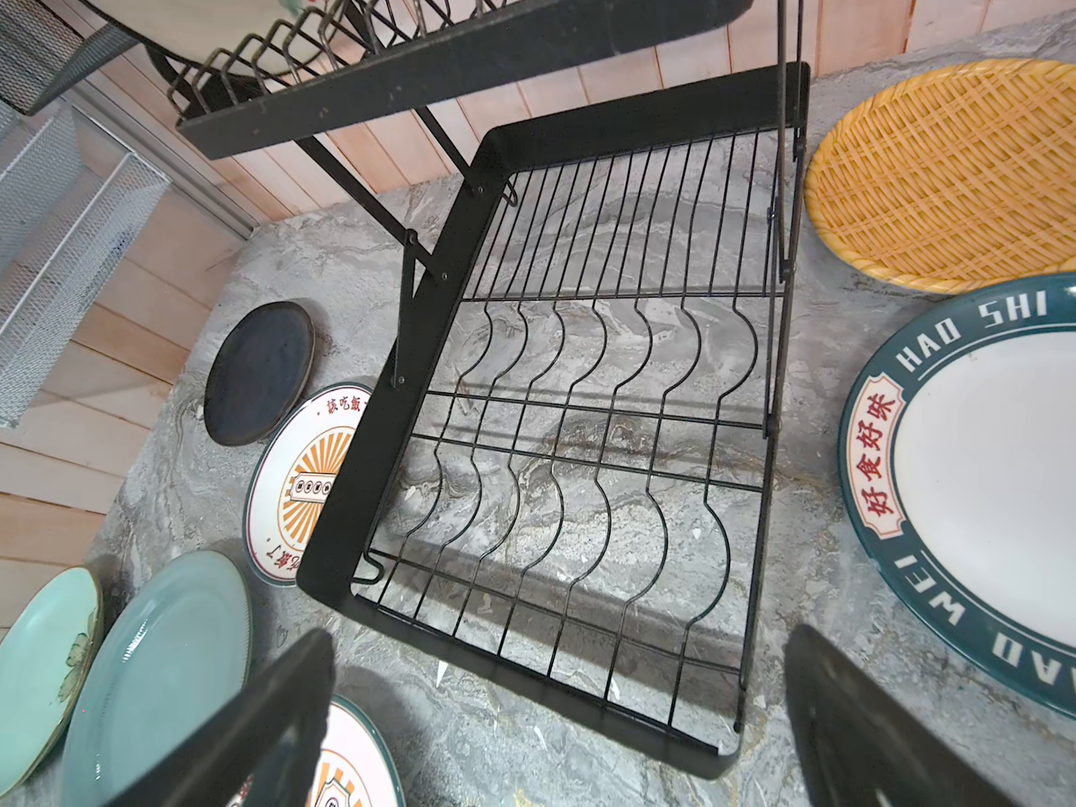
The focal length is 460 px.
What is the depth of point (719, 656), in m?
0.26
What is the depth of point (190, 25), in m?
0.21
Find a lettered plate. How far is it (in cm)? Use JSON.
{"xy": [1045, 441], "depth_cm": 24.2}
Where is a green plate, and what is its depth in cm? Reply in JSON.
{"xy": [169, 670], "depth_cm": 42.0}
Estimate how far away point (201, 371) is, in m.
0.64
